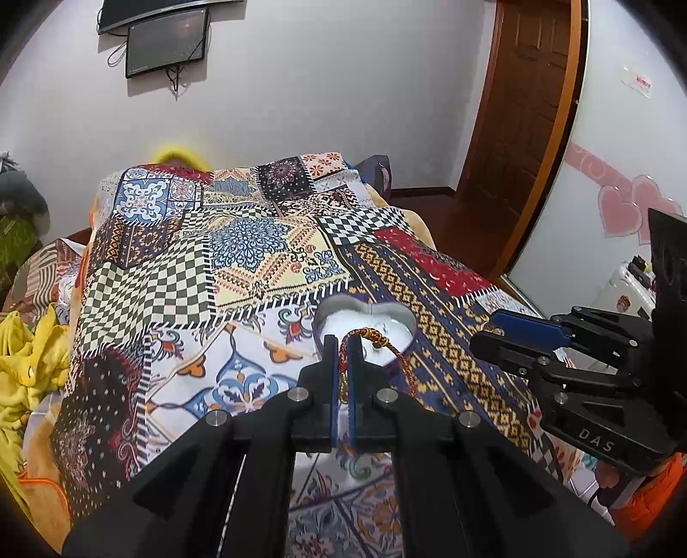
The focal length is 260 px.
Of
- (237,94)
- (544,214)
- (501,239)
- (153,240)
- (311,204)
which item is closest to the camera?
(153,240)

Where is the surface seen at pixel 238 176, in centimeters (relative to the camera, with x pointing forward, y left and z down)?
(69.3, 31.2, -29.4)

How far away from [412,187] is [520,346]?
202.2 centimetres

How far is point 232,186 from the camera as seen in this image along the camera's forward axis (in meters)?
0.657

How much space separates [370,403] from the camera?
0.254 feet

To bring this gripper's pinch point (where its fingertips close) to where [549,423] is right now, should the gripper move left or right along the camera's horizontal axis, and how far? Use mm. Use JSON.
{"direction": "right", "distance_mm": 84}

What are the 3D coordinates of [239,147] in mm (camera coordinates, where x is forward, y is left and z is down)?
(1188, 549, -679)

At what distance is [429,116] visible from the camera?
154.9 cm

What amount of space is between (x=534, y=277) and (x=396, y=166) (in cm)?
119.5

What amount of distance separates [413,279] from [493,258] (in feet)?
5.001

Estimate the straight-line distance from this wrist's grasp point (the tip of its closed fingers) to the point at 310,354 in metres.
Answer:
0.133

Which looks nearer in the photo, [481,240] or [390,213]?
[390,213]

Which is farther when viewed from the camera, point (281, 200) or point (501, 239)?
point (501, 239)

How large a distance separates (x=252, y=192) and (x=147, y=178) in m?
0.296

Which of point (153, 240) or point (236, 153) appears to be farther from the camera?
point (236, 153)

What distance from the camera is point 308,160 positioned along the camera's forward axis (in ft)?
2.383

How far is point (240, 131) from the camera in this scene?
113.4cm

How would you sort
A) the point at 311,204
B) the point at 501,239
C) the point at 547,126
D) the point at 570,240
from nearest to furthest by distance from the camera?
1. the point at 311,204
2. the point at 570,240
3. the point at 547,126
4. the point at 501,239

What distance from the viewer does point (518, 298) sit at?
1119 mm

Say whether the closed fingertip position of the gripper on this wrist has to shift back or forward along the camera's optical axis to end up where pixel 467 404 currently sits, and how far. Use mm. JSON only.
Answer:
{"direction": "forward", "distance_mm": 75}

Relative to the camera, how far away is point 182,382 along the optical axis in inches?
7.24

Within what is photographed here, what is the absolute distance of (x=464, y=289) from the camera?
1.081 feet

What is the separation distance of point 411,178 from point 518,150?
86.1cm

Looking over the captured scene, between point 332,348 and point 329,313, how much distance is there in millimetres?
158

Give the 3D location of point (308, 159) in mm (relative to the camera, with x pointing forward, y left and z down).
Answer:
(730, 108, -350)

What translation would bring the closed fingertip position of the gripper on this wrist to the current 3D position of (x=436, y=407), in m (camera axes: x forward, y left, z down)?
(0.076, -0.082, 0.082)

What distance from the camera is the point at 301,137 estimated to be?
51.58 inches
